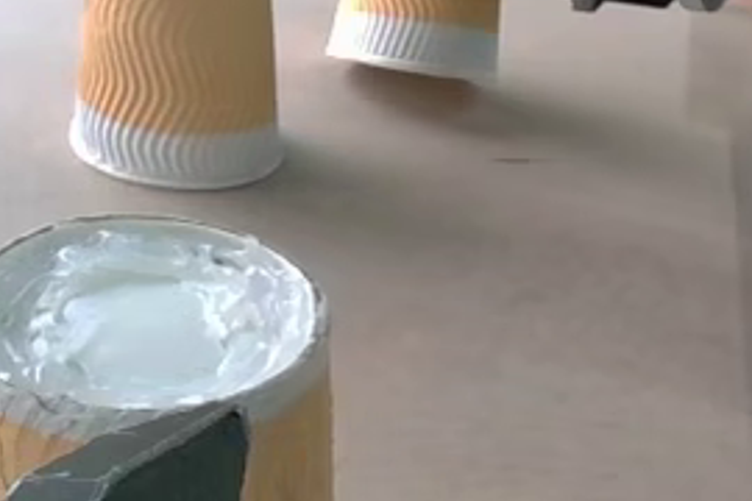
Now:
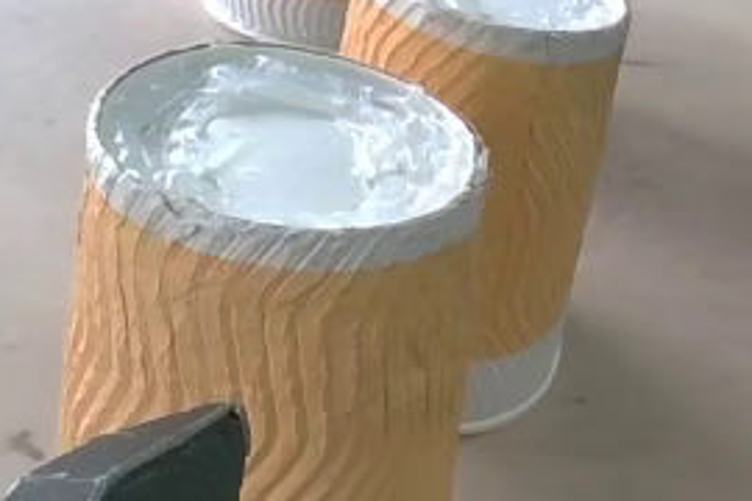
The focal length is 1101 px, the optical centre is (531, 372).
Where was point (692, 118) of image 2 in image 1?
[575, 216]
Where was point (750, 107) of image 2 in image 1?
[632, 197]
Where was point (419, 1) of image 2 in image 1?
moved
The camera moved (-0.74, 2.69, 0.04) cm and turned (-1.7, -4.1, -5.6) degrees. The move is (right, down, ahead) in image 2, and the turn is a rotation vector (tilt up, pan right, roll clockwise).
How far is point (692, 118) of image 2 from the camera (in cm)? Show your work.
Match in image 1: (575, 216)
Lens distortion: small
Corrected for the turn = (575, 216) rotated by (1.7, 4.1, 5.6) degrees = (671, 191)
Disparity in y = 191 - 118 = 73 px
Pixels from centre = 191 - 372 = -181 px
Depth = (focal length * move down - pixels from centre * move ahead) / disparity = (1101 * 2.69 - (-181) * 0.04) / 73 = (2961.69 - (-7.24)) / 73 = 2968.93 / 73 = 40.7 cm
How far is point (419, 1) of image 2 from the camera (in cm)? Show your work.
Match in image 1: it moved, so can't triangulate
Estimated depth ≈ 20.6 cm
